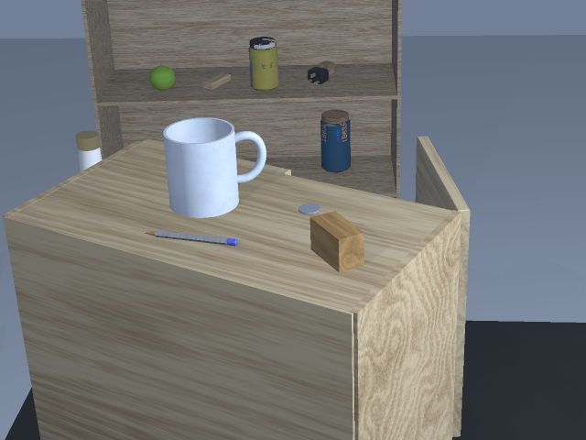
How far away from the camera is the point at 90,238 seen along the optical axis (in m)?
1.144

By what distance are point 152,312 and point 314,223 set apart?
197 mm

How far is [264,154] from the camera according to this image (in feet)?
3.971

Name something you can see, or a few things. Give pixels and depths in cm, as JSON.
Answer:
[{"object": "mug", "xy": [206, 166], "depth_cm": 115.3}, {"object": "block", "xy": [337, 241], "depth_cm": 104.8}]

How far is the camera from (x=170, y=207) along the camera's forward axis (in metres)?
1.202

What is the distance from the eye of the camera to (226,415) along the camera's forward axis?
113.6cm

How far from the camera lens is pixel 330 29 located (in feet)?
9.341

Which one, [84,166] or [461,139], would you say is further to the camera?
[461,139]

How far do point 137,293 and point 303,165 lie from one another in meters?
1.847

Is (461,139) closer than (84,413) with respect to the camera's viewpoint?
No

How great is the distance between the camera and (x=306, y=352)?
1040 mm

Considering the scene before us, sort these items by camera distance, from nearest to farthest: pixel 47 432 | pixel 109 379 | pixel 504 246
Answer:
pixel 109 379 → pixel 47 432 → pixel 504 246

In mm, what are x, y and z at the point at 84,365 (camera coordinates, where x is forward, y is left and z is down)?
(1228, 234, 163)

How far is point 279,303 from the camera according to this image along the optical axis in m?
1.033

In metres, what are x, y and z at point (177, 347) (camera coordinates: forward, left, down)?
(1.134, 0.120, 0.133)

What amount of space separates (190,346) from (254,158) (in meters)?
1.914

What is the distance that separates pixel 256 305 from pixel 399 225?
193 millimetres

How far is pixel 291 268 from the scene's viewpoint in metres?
1.073
